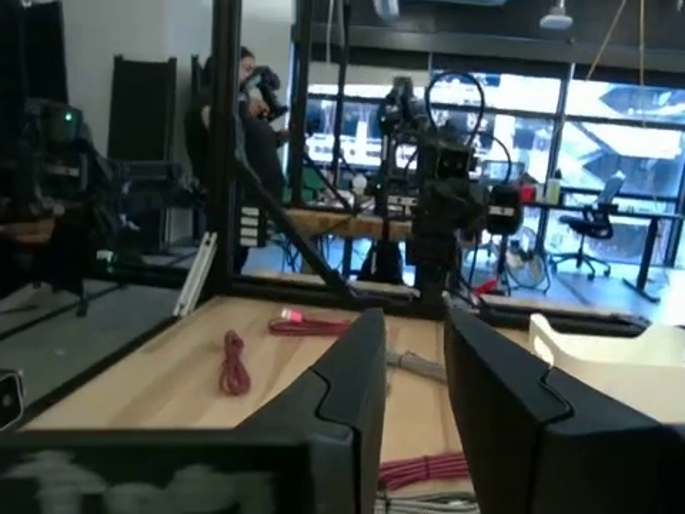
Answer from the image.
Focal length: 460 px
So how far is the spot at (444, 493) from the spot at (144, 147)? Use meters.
4.03 m
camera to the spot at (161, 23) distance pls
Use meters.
3.83 m
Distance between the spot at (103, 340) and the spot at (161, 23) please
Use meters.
3.96 m
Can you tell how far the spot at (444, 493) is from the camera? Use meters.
0.36 m
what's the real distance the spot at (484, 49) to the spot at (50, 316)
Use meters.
3.94 m
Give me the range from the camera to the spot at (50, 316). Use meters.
2.70 m
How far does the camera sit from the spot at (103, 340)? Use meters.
0.61 m
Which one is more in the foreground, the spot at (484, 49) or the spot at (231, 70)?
the spot at (231, 70)
